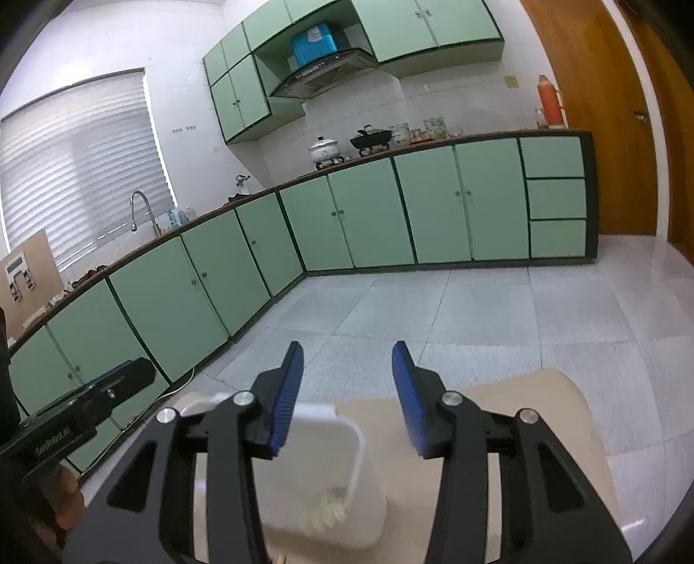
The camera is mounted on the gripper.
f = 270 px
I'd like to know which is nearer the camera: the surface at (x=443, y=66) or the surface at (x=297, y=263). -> The surface at (x=443, y=66).
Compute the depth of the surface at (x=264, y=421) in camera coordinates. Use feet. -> 0.2 ft.
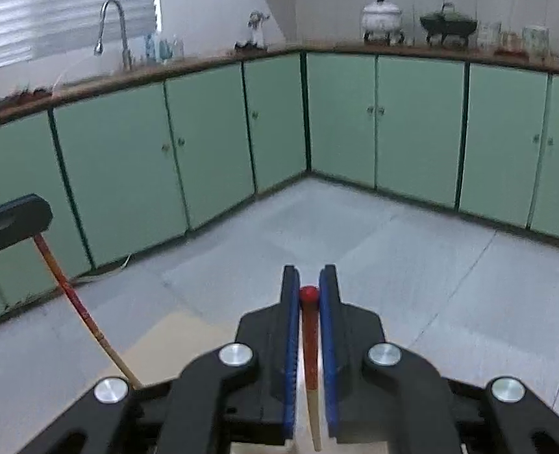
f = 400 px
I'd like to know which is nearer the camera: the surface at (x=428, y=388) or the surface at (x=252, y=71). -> The surface at (x=428, y=388).
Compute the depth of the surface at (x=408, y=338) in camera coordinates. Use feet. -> 3.9 ft.
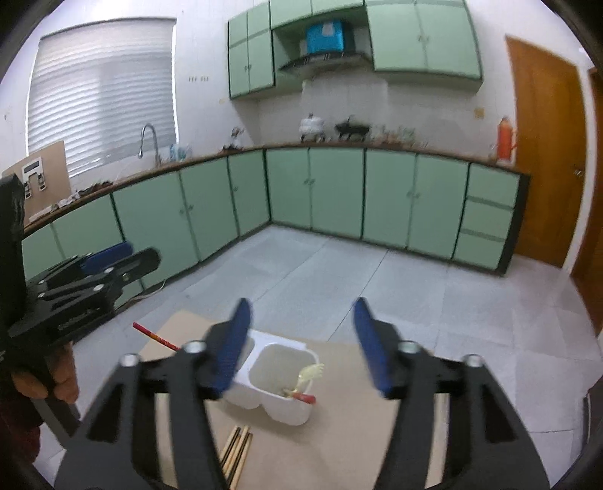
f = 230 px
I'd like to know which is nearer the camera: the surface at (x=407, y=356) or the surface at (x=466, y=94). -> The surface at (x=407, y=356).
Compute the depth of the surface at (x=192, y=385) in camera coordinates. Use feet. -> 0.2 ft.
